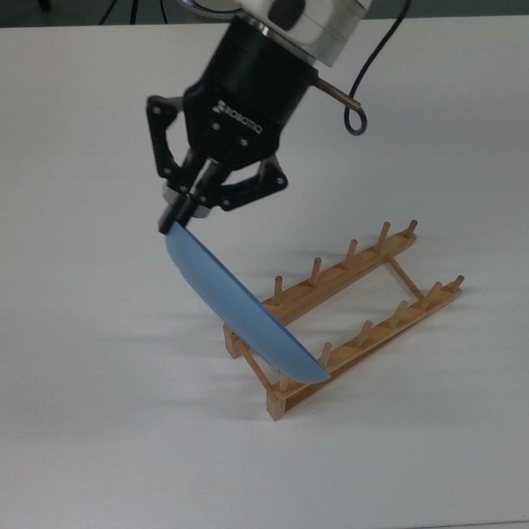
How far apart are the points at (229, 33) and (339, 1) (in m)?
0.084
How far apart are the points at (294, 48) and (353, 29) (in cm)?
4.7
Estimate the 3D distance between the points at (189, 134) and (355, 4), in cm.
15.4
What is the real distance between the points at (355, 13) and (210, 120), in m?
0.130
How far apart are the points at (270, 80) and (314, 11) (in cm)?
5.7
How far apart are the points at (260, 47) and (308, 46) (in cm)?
3.5
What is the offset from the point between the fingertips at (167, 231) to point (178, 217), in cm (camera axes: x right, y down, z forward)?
1.0, -1.1, -0.3
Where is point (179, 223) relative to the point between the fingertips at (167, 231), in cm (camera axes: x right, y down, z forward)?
1.1, -0.6, -1.0
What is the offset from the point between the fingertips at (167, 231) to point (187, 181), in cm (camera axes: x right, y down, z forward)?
2.0, -3.8, -2.8
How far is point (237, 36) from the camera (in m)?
0.470
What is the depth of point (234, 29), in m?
0.474
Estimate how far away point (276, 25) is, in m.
0.463
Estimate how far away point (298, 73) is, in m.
0.475
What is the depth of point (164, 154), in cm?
50.5
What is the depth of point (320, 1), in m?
0.439
